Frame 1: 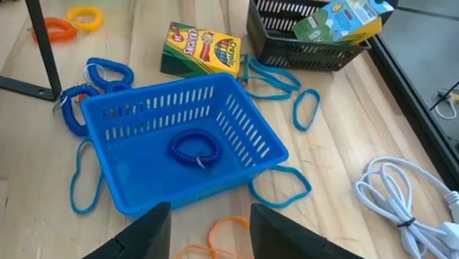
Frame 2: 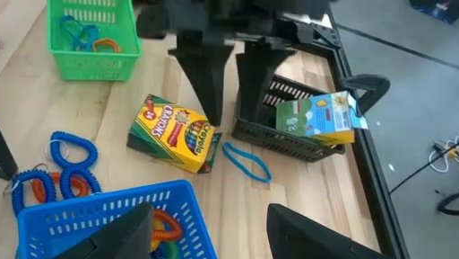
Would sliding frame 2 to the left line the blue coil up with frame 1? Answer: no
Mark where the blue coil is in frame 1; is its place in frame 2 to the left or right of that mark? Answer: left
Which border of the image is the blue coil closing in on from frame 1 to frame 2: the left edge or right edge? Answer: left edge
